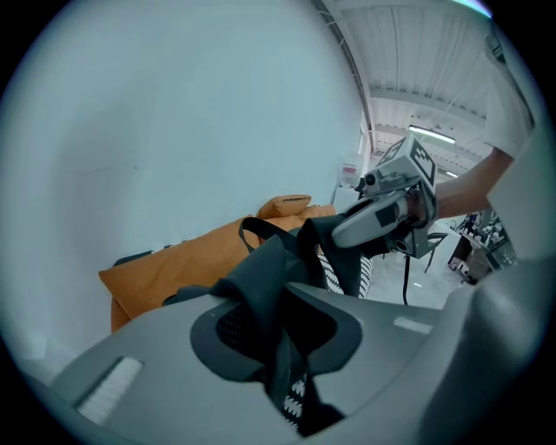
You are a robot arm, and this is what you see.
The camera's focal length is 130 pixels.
<question>closer to camera: the spot at pixel (202, 229) or the spot at pixel (397, 257)?</question>
<answer>The spot at pixel (202, 229)</answer>
<question>I'd like the distance from the camera to the spot at pixel (204, 208). Use metres.</question>
<answer>0.490m</answer>
<question>Relative to the camera, is the spot at pixel (359, 184) nearer than the spot at pixel (155, 198)? True or false?</question>
<answer>False</answer>
